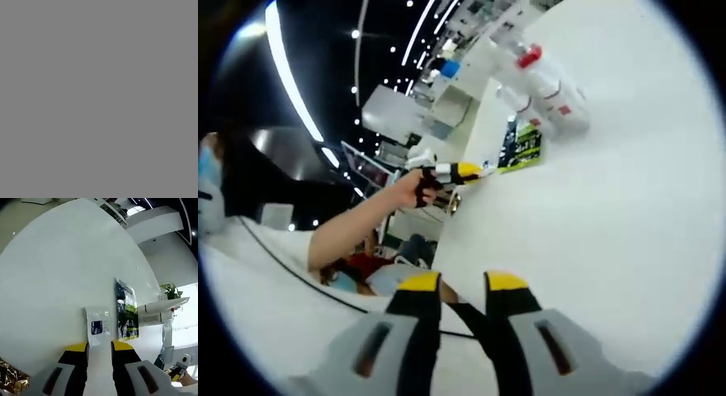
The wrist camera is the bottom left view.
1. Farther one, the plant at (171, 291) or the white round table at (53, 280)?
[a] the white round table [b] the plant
b
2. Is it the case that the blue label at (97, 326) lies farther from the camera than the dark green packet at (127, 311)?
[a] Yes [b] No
b
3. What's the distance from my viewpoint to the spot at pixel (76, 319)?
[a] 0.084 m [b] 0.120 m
b
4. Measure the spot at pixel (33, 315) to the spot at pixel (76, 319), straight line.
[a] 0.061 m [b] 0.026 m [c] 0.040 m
a
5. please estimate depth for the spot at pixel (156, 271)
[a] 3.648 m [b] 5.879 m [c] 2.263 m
c
